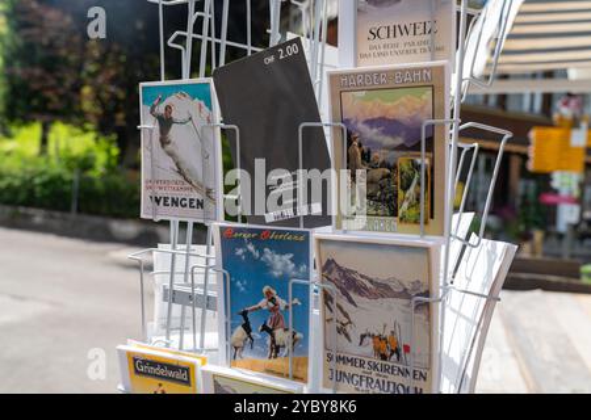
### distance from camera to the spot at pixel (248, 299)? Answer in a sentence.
The depth is 84.5cm.

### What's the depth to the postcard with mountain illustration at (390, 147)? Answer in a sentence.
It's roughly 78.1cm from the lens.

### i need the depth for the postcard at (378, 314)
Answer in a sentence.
That's 78.1cm.

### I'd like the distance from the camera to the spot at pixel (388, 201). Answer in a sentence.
It's roughly 78.9cm from the lens.

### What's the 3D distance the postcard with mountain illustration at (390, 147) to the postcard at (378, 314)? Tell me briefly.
Approximately 14.6cm.

